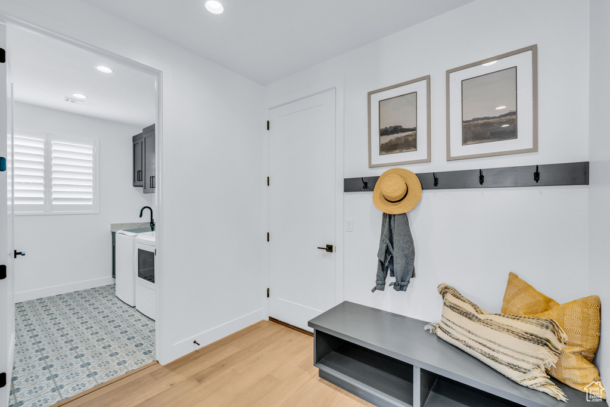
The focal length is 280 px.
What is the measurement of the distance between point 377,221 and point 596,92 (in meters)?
1.34

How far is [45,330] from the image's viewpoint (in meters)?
2.67

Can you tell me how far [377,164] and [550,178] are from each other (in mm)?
1015

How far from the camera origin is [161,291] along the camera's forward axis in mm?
2137

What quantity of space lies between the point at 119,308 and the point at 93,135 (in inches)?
98.1

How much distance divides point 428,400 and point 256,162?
2.33 meters

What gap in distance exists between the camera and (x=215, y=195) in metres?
2.49

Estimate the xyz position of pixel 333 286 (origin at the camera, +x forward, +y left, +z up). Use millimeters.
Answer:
(2402, -245, -721)

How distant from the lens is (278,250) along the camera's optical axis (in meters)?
2.83

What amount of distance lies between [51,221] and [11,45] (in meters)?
2.35

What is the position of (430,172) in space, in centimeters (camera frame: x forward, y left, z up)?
(190, -86, 21)

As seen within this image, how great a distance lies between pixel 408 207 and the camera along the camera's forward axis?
1.90m

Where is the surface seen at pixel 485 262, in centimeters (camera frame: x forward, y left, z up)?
(169, -109, -36)

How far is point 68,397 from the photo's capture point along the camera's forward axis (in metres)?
1.74

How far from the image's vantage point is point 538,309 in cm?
142

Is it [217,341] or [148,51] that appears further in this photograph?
[217,341]

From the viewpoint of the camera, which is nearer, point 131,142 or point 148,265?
point 148,265

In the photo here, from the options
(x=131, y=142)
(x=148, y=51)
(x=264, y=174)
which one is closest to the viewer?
(x=148, y=51)

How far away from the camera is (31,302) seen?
340 centimetres

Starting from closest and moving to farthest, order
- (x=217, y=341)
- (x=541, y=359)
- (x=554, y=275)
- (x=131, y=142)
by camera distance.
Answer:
(x=541, y=359), (x=554, y=275), (x=217, y=341), (x=131, y=142)

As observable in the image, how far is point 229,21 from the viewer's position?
1924 mm

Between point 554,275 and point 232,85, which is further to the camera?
point 232,85

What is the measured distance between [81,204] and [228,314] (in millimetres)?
2920
